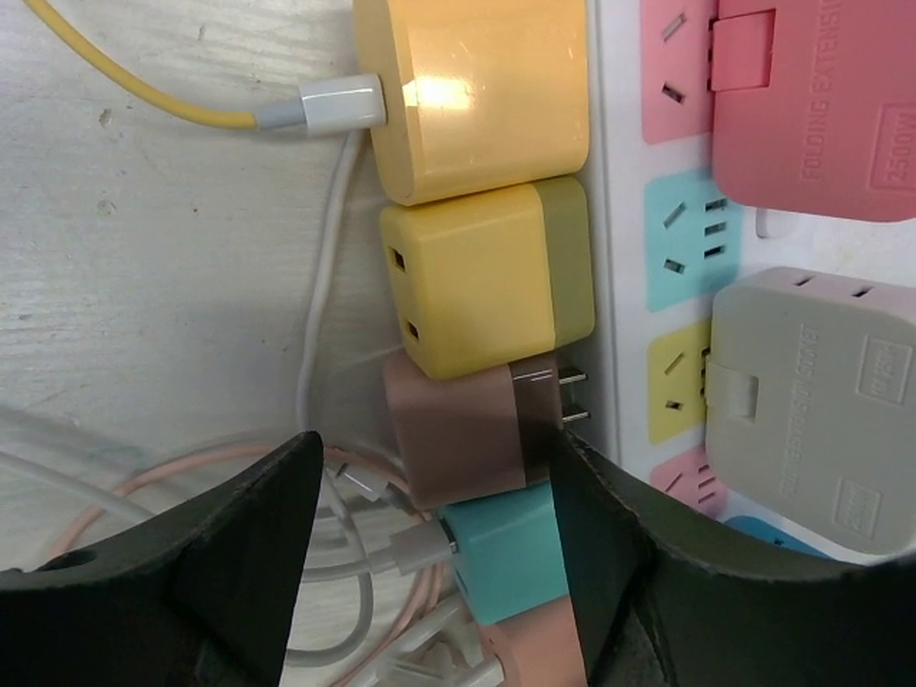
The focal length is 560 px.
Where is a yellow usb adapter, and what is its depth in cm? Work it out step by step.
Position in the image: (488, 268)
Edges: (394, 297), (590, 263)
Apparent span = sqrt((590 - 394)^2 + (297 - 263)^2) = 199 px
Physical span: about 4.9 cm
Depth = focal length * physical span / apparent span = 560 * 4.9 / 199 = 13.8 cm
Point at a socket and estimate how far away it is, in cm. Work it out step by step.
Position in the image: (692, 221)
Edges: (692, 171), (696, 297)
Apparent span = sqrt((696 - 692)^2 + (297 - 171)^2) = 126 px
Physical span: about 3.3 cm
Depth = focal length * physical span / apparent span = 560 * 3.3 / 126 = 14.7 cm
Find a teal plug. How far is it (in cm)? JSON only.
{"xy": [510, 571], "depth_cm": 16.2}
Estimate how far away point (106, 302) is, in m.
0.126
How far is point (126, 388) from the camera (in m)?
0.134
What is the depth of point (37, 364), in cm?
12.5
